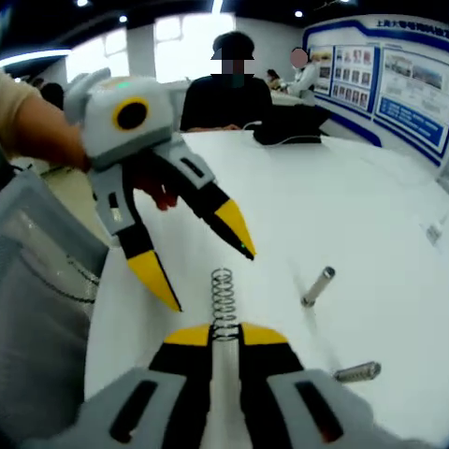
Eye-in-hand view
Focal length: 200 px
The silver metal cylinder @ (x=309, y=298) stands 0.058 m high.
